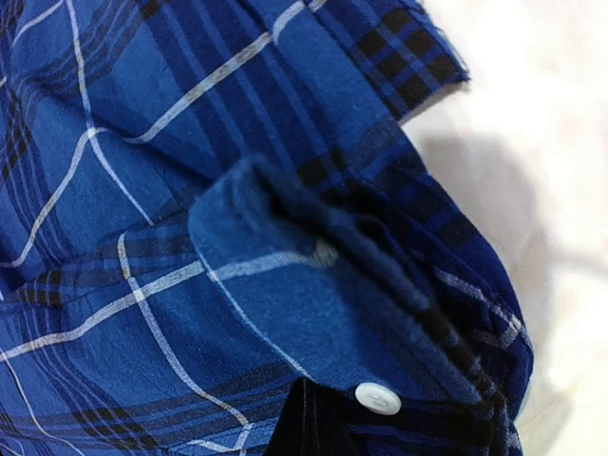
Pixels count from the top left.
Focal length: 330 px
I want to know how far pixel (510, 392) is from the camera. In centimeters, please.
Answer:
7.6 centimeters.
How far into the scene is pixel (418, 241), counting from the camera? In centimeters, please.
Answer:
8.2 centimeters.
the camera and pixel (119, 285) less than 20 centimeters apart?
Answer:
Yep.
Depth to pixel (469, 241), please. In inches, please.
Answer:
3.2 inches.
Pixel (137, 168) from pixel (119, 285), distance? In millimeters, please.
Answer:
47 millimeters.
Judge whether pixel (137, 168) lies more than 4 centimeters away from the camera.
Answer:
Yep.
